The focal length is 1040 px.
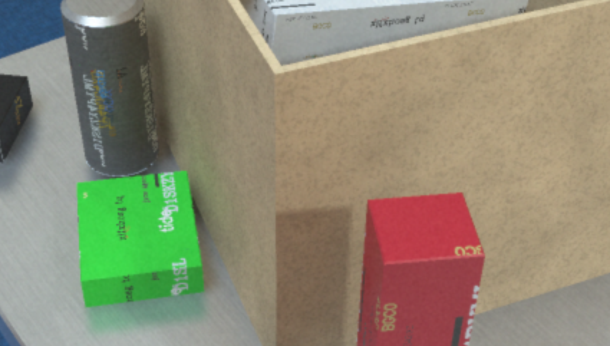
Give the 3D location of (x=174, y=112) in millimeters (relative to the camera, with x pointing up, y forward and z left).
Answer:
(42, 721, 90)

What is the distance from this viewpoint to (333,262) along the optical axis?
1.864 feet

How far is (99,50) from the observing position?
0.669 m

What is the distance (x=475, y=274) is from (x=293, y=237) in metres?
0.125

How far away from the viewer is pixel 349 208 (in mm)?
545

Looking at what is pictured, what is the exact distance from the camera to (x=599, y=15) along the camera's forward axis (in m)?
0.524

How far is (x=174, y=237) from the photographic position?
66.4 cm

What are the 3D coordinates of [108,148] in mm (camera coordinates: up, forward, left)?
(17, 723, 136)

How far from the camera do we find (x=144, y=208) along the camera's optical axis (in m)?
0.684

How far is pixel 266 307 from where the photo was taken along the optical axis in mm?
597

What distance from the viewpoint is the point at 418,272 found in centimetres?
44.1

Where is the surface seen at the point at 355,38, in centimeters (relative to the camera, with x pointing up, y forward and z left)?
(8.5, 65.4, -3.2)

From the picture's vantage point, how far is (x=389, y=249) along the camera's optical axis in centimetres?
44.1
